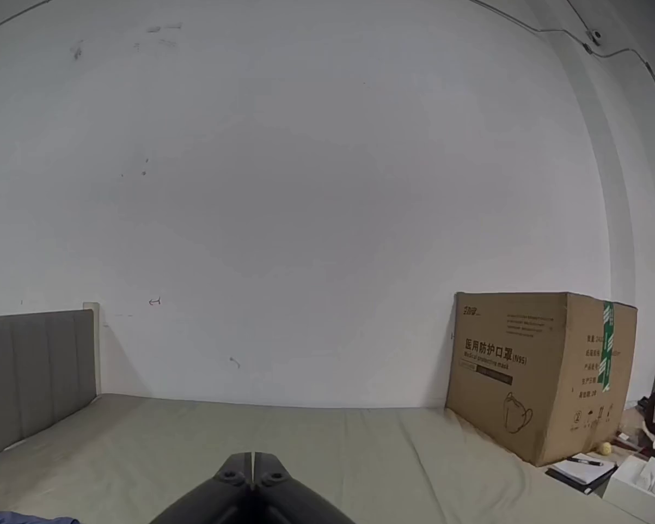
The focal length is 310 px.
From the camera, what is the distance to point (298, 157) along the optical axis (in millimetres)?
1257

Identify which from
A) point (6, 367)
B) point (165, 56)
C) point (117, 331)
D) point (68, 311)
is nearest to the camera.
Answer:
point (6, 367)

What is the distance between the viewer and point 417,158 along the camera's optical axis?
1.363 meters

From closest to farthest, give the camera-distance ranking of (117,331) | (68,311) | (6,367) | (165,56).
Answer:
(6,367) < (68,311) < (117,331) < (165,56)

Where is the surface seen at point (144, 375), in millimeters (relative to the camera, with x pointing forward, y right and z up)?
(1024, -726, -443)

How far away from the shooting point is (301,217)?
122.8cm

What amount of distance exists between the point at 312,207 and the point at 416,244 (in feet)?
1.514

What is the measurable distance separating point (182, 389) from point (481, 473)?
1.094m

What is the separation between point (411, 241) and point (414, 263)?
93 mm

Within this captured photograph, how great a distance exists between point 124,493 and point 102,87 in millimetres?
1727

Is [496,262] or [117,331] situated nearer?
[117,331]

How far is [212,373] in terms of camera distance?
1.083 meters

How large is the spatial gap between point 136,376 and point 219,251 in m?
0.624

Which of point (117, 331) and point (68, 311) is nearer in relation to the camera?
point (68, 311)

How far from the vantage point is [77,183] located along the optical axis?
3.489 ft

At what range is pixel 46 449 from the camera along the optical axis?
17.32 inches

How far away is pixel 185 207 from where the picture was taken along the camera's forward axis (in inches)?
45.05

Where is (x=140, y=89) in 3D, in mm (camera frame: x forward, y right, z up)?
(1172, -818, 887)

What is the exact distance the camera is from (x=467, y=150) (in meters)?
1.426

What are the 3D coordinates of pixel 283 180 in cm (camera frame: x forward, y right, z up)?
(123.3, -16.5, 33.3)

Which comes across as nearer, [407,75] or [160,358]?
[160,358]

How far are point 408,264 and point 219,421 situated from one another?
954 mm

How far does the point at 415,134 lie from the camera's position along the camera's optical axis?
1.379 m
